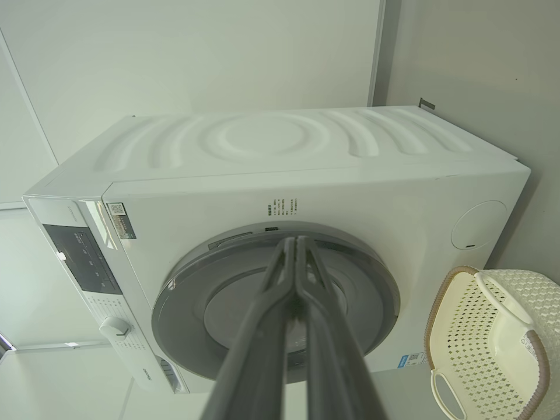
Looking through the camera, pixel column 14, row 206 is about 1007 mm away.
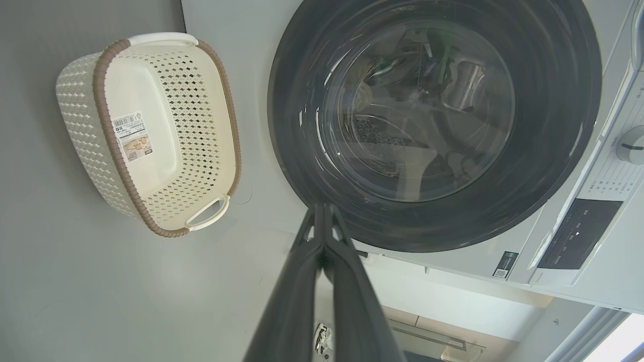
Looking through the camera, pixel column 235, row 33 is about 424 mm away.
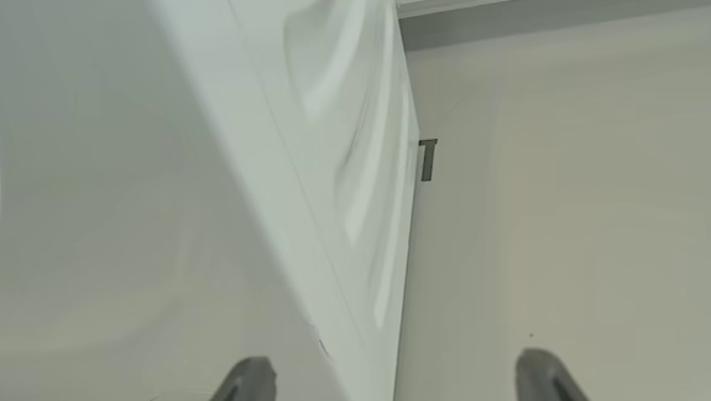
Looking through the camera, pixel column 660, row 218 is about 595 mm away.
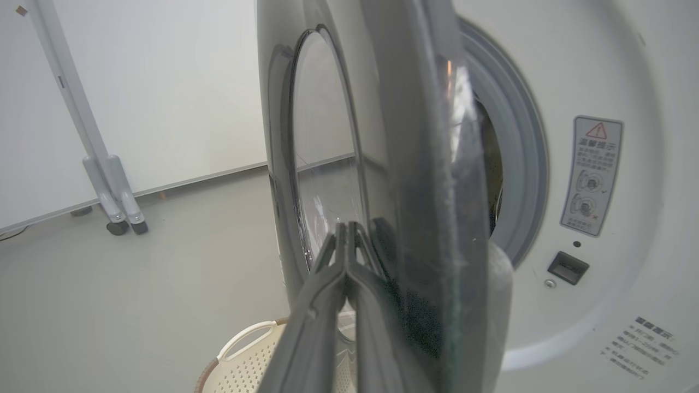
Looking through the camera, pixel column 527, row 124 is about 186 mm away.
